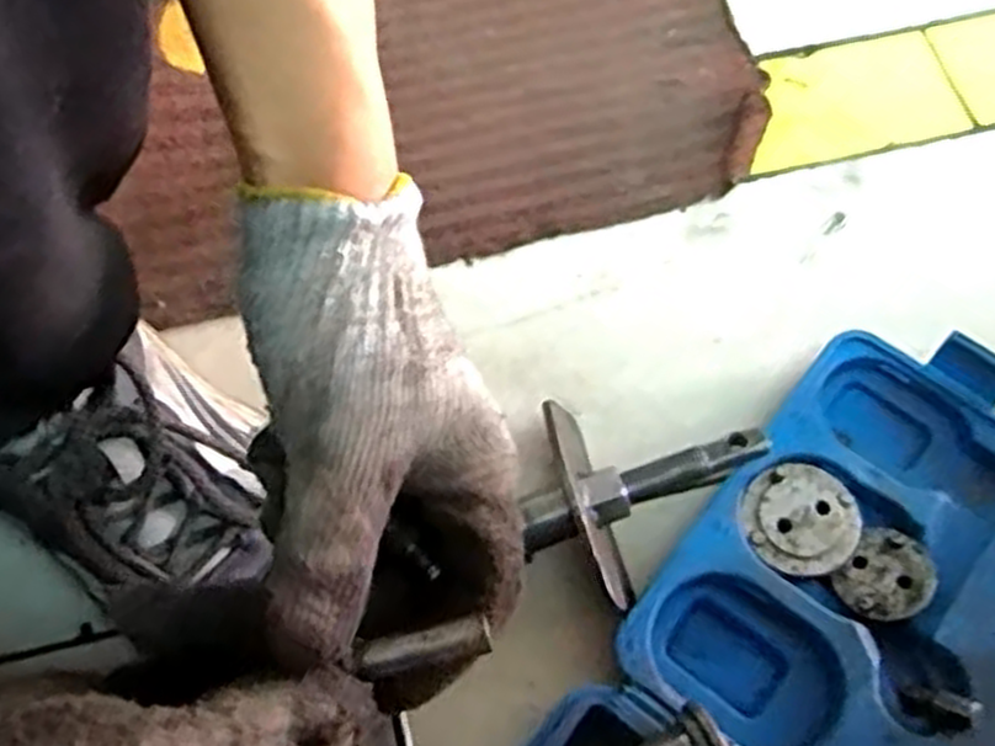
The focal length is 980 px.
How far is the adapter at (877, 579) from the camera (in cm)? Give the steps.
Opposite edges: (855, 550), (929, 604)
True size ≈ 3.9 cm
Apparent size = √((929 − 855)² + (604 − 550)²) = 92 px
Depth = focal length × true size ÷ apparent size = 980 × 3.9 ÷ 92 = 41.5 cm
